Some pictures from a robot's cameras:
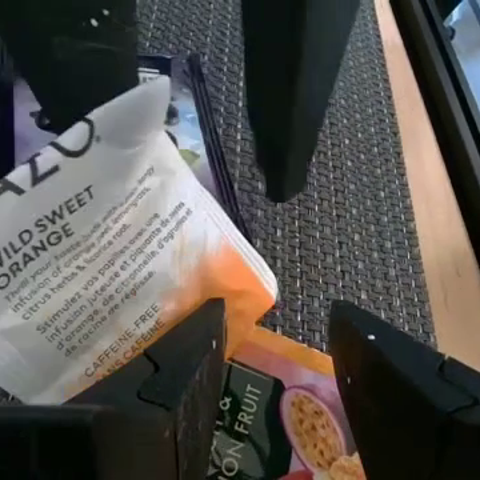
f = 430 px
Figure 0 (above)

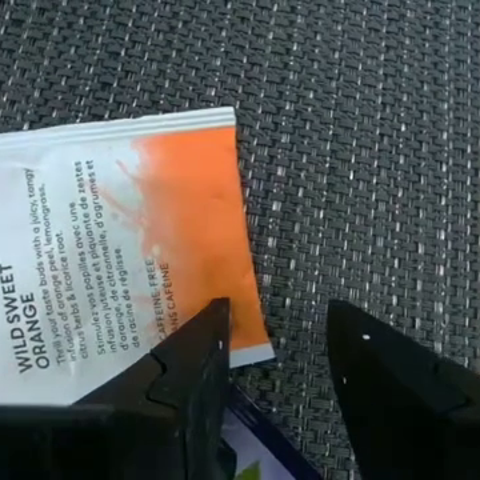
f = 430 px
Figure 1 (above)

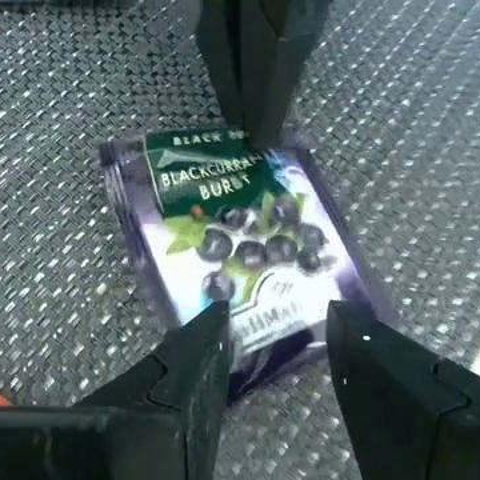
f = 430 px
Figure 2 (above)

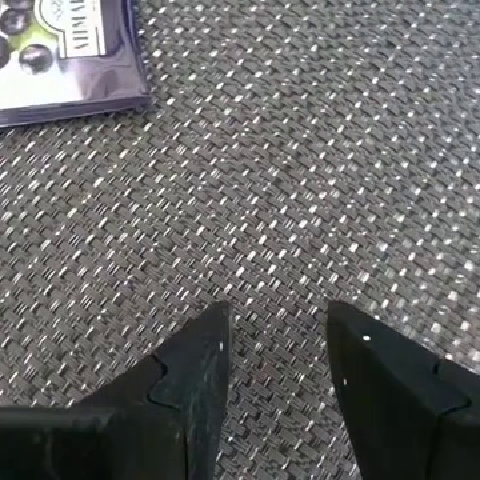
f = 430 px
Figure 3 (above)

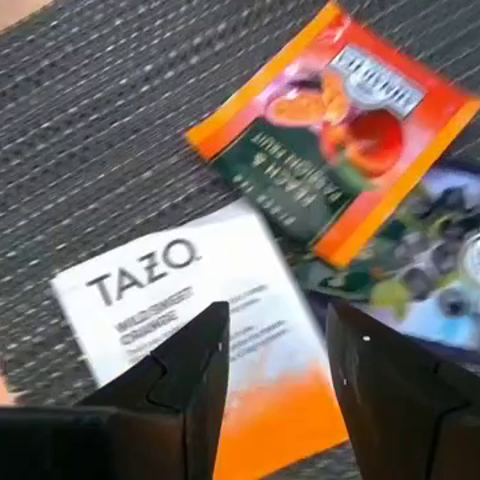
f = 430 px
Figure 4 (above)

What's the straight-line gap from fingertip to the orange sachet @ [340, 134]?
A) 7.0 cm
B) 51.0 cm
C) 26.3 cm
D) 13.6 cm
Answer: A)
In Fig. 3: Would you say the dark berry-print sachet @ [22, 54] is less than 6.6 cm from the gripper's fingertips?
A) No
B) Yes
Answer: A)
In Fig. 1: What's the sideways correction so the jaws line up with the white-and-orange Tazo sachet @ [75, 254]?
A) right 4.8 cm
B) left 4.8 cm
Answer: B)
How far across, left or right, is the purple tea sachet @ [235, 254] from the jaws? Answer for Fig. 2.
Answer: left 0.7 cm
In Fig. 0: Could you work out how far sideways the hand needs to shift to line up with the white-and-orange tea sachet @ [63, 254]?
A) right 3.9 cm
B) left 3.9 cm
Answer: B)
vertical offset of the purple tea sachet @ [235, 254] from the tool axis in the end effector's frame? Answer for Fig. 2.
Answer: up 1.4 cm
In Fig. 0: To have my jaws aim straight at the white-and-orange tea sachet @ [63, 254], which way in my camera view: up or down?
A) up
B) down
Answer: A)
